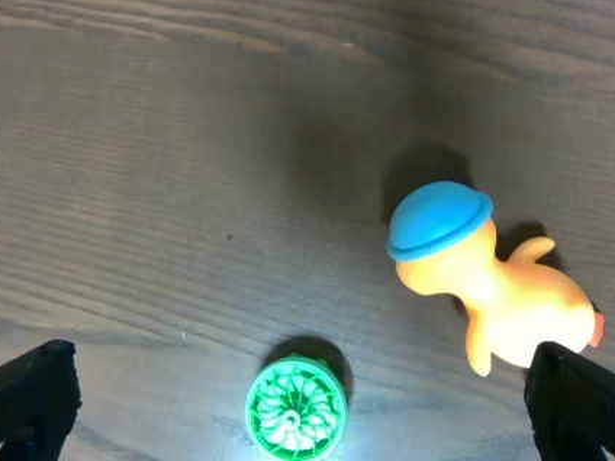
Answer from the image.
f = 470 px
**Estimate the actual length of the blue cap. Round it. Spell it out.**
five centimetres

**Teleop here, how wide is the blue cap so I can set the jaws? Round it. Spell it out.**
three centimetres

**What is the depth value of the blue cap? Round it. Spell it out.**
twenty-one centimetres

